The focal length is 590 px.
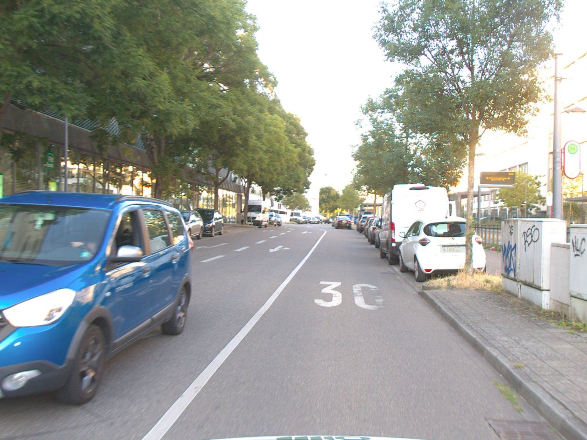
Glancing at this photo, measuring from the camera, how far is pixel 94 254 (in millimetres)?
6088

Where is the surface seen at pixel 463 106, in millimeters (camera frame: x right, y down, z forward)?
(3609, -2299, 12555)

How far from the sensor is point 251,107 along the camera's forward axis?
26632mm

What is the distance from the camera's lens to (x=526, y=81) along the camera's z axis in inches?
460

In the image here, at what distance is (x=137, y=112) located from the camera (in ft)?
44.9

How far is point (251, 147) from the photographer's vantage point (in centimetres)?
2876

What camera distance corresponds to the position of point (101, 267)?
199 inches

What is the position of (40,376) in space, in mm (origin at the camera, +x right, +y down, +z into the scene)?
(-1774, 1041, 4151)

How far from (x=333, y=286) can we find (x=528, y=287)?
471 cm

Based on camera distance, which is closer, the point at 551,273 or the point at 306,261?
the point at 551,273

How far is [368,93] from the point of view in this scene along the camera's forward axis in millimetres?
26095

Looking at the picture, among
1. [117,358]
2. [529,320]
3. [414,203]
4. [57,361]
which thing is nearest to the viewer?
[57,361]

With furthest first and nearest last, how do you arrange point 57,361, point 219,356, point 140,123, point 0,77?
point 140,123
point 0,77
point 219,356
point 57,361

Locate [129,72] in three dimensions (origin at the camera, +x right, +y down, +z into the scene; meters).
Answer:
(-3.33, -2.87, 12.01)

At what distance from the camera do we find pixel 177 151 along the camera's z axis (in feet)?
92.1

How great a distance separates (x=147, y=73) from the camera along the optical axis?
39.6 feet

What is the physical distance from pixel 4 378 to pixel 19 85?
8.01 m

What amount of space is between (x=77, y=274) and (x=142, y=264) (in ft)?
2.26

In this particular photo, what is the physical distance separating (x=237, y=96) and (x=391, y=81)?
37.7 ft

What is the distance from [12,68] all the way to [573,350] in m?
10.2

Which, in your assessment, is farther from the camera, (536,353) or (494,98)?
(494,98)

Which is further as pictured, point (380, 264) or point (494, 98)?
point (380, 264)

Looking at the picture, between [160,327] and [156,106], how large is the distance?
270 inches
